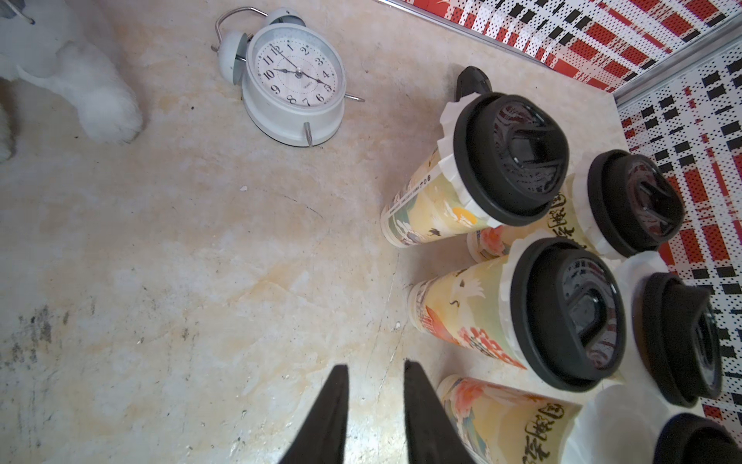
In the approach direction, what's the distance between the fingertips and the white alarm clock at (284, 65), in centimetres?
26.2
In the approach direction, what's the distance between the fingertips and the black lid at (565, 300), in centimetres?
4.9
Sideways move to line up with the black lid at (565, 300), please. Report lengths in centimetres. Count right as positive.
10.5
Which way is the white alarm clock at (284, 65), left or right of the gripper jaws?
left
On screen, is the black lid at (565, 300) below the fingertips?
no
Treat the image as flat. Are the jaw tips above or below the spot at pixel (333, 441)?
above
